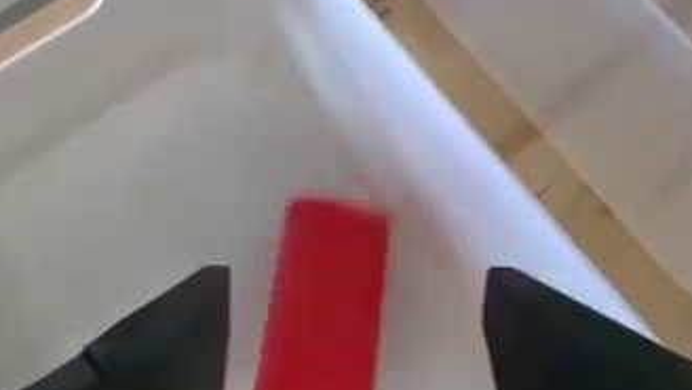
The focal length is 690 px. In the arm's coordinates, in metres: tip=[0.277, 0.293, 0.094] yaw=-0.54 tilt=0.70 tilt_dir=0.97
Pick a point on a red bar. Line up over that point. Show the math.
Red bar: at (313, 367)
Going straight down, the gripper lands at: (330, 356)
Offset right in the image: about -0.005 m
Offset up in the image: about -0.003 m
Image right, in the arm's axes = (cos(yaw), sin(yaw)) = (cos(-0.54), sin(-0.54)) = (0.858, -0.514)
Image up, in the arm's axes = (-sin(yaw), cos(yaw)) = (0.514, 0.858)
Move = offset right * image right + offset up * image up = -0.005 * (0.858, -0.514) + (-0.003) * (0.514, 0.858) = (-0.006, 0.000) m
Target = tip + move = (0.277, 0.293) + (-0.006, 0.000) = (0.271, 0.293) m
Length of the move = sqrt((-0.006)^2 + 0.000^2) = 0.006 m
Lined up before moving (within 0.02 m)? 0.006 < 0.02, so yes
